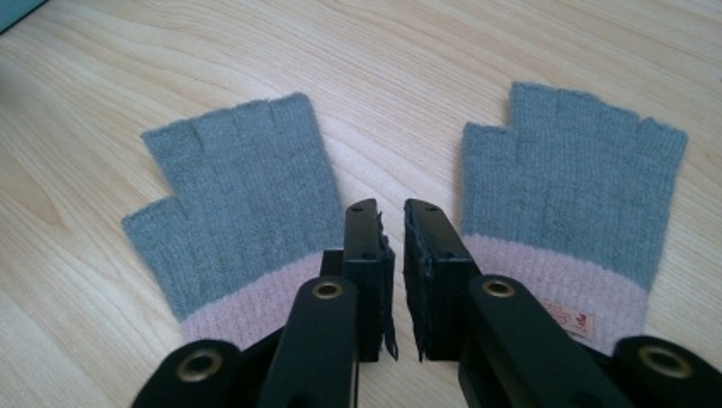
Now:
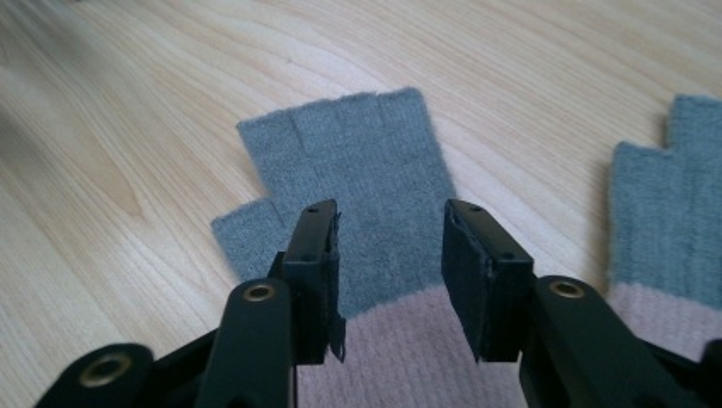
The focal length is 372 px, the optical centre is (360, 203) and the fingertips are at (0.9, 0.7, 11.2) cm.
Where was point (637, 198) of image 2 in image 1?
[480, 166]
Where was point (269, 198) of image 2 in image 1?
[175, 195]
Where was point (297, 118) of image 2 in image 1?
[198, 125]
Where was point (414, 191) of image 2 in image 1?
[299, 178]
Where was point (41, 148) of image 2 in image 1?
out of view
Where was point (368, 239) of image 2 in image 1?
[257, 221]
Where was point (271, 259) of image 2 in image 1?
[176, 246]
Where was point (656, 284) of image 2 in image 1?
[493, 233]
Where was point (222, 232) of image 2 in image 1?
[131, 227]
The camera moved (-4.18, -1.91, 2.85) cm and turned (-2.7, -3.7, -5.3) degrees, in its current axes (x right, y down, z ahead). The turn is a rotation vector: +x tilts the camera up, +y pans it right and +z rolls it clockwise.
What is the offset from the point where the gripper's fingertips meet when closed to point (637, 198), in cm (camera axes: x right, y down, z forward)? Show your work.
In image 1: (480, 166)
Lens distortion: small
Without the rotation = (480, 166) rotated by (2.7, 3.7, 5.3) degrees = (512, 160)
Disparity in x = 512 − 637 = -125 px
Pixels from centre = 512 − 360 = 152 px
Depth = (focal length × move right − pixels from centre × move ahead) / disparity = (372 × (-4.18) − 152 × 2.85) / (-125) = (-1554.96 − 433.2) / (-125) = -1988.16 / (-125) = 15.9 cm
Right of the camera = (x − centre x) × depth / focal length = (637 − 360) × 15.9 / 372 = 11.8 cm
Down from the camera = (y − centre y) × depth / focal length = (198 − 203) × 15.9 / 372 = -0.2 cm
Offset = (right, down, depth) − fingertips = (11.8, -0.2, 15.9) − (0.9, 0.7, 11.2) = (10.9, -0.9, 4.7) cm
Between the fingers? no
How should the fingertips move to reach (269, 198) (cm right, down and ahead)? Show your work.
In image 1: (175, 195)
Lens distortion: small
Without the rotation = (175, 195) rotated by (2.7, 3.7, 5.3) degrees = (206, 162)
Disparity in x = 206 − 269 = -63 px
Pixels from centre = 206 − 360 = -154 px
Depth = (focal length × move right − pixels from centre × move ahead) / disparity = (372 × (-4.18) − (-154) × 2.85) / (-63) = (-1554.96 − (-438.9)) / (-63) = -1116.06 / (-63) = 17.7 cm
Right of the camera = (x − centre x) × depth / focal length = (269 − 360) × 17.7 / 372 = -4.3 cm
Down from the camera = (y − centre y) × depth / focal length = (198 − 203) × 17.7 / 372 = -0.2 cm
Offset = (right, down, depth) − fingertips = (-4.3, -0.2, 17.7) − (0.9, 0.7, 11.2) = (-5.2, -0.9, 6.5) cm
Between the fingers? no
